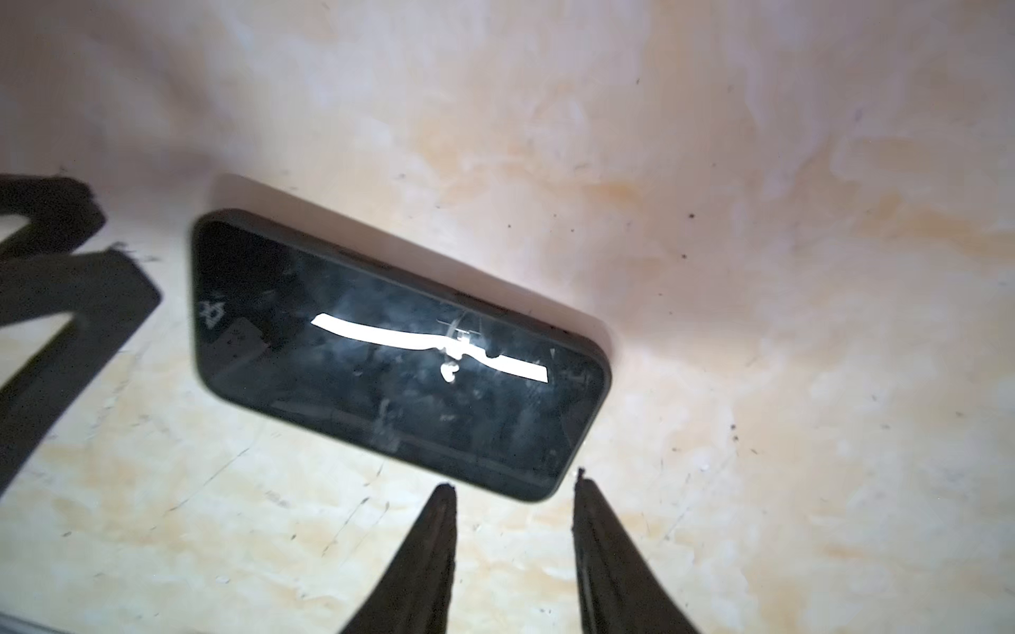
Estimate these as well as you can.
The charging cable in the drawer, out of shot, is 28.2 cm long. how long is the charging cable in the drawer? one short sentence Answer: The charging cable is 28.2 cm long.
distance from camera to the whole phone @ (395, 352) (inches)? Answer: 5.2 inches.
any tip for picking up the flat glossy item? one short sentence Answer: Grip it gently by its long edges and avoid pressing on the glass.
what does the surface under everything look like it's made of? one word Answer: Marble
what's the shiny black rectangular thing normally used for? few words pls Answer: Calls, messages and apps
